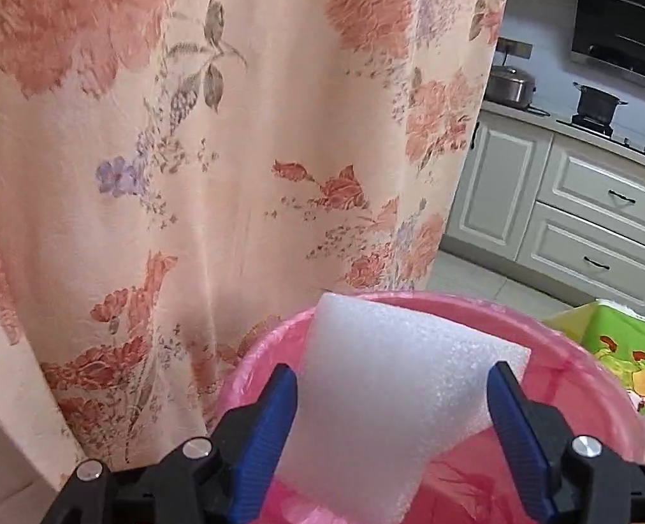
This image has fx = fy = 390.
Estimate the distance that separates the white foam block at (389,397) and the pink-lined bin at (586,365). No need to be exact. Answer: I'd say 8 inches.
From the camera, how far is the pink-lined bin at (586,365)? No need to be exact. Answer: 8 inches from the camera.
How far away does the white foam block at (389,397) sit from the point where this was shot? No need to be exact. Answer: Close to 4 inches.
